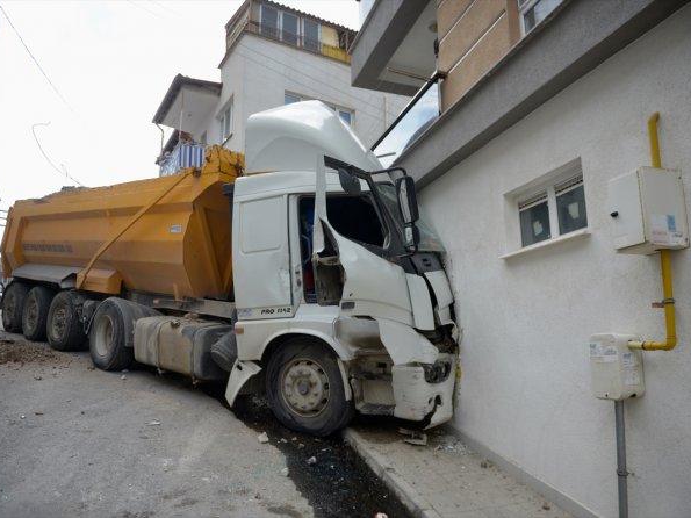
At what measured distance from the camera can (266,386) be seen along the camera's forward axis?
4794mm

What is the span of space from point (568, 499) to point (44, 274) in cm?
831

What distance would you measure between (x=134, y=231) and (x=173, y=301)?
1.17 metres

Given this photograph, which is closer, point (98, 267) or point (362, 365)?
point (362, 365)

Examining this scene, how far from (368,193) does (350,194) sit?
0.89ft

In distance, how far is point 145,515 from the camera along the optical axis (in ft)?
9.66

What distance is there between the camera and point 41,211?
821 centimetres

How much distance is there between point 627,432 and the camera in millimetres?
2795

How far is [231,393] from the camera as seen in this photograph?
4890 mm

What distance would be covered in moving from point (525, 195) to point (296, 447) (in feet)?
10.1

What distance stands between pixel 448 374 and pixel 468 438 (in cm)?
66

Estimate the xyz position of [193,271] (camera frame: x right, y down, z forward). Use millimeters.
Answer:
(-1948, 156, 5957)

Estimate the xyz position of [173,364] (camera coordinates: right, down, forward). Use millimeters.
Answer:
(-2045, 1249, 5534)

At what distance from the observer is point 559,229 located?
3.69 m

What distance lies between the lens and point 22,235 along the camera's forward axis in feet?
28.1

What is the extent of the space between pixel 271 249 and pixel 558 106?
2885mm

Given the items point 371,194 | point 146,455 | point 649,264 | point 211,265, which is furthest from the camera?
point 211,265

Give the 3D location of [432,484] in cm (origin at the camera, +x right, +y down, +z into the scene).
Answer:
(67, 174, 362)

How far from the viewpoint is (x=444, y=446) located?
4.50 m

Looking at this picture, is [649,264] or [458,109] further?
[458,109]

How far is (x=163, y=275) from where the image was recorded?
627cm

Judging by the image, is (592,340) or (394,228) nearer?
(592,340)

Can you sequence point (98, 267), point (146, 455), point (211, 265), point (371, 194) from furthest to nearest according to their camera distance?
point (98, 267) → point (211, 265) → point (371, 194) → point (146, 455)
